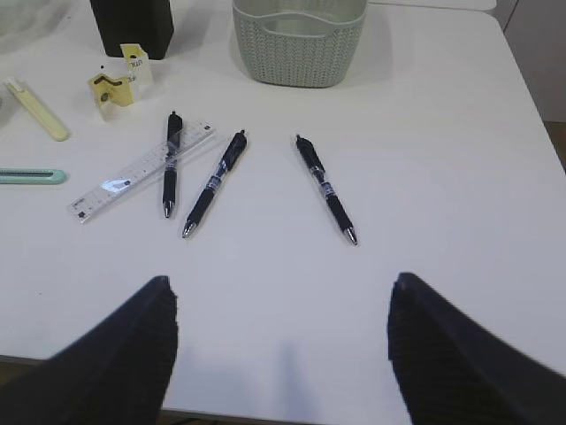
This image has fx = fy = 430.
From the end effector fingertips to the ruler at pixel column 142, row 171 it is 34.5 cm.
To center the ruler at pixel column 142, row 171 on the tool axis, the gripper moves 13.1 cm left and 8.4 cm down.
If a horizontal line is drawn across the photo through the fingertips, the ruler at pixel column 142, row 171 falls above it.
